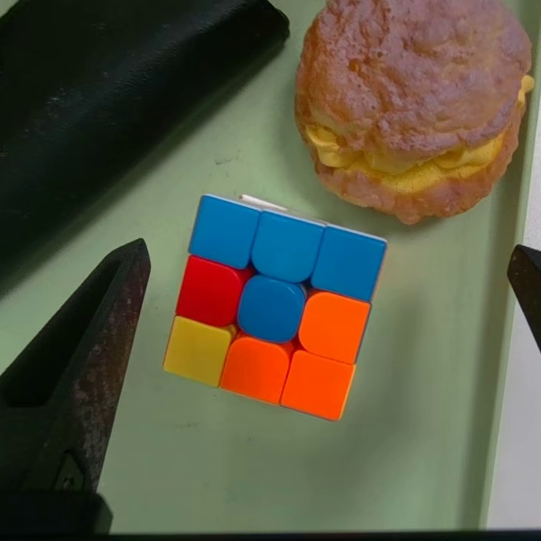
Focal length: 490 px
<question>If you stood in front of the camera facing into its lens, which hand would be on the side of the green tray at (415, 451): right or left?</question>
<answer>left</answer>
<question>Is there more horizontal room between the green tray at (415, 451) and the left edge of the photo than between it and the right edge?</question>
<answer>yes</answer>
<question>Scanning the photo from left to right, which object comes up first: the bun at (413, 105) or the black fabric pouch at (40, 143)?</question>
<answer>the black fabric pouch</answer>
<question>If the aim is to nudge the black fabric pouch at (40, 143) so it ends up nearer the bun at (413, 105), should the gripper contact the black fabric pouch at (40, 143) on its left or right side from the camera's perspective?</question>
<answer>left</answer>
